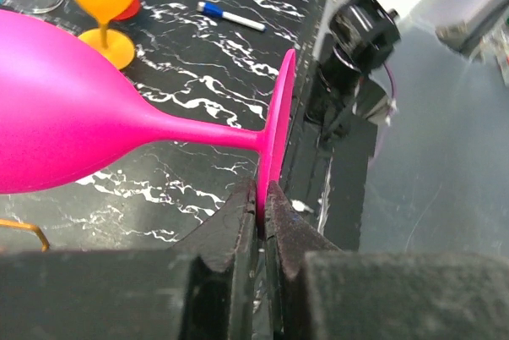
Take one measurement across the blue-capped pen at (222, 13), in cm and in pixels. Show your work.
Real size: about 11.1 cm
Opposite edges: (198, 5), (265, 28)
Size in pixels = sqrt((265 - 198)^2 + (28 - 5)^2) = 71 px
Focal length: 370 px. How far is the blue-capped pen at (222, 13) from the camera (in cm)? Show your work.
Depth = focal length * real size / size in pixels = 370 * 11.1 / 71 = 57.8 cm
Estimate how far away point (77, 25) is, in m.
0.486
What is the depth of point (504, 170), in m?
0.607
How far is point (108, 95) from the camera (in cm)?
14.0
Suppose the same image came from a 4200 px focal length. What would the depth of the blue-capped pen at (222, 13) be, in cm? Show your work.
Depth = focal length * real size / size in pixels = 4200 * 11.1 / 71 = 656.6 cm
